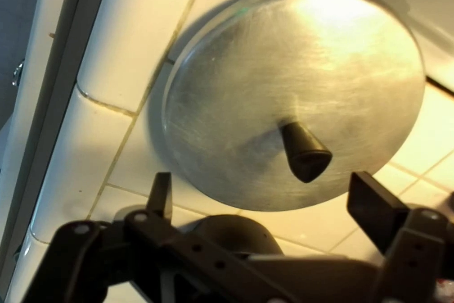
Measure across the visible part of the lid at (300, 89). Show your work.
True size ~ 14.3 cm
Endpoints: (182, 170), (401, 21)
Apparent size = sqrt((401 - 182)**2 + (170 - 21)**2) = 265 px
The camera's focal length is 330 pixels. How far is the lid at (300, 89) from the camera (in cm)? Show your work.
Distance from the camera = focal length * true size / apparent size = 330 * 14.3 / 265 = 17.8 cm
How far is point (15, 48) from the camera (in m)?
1.091
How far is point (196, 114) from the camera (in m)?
0.185
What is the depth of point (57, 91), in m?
0.252
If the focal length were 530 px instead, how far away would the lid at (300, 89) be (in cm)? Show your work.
Distance from the camera = focal length * true size / apparent size = 530 * 14.3 / 265 = 28.6 cm
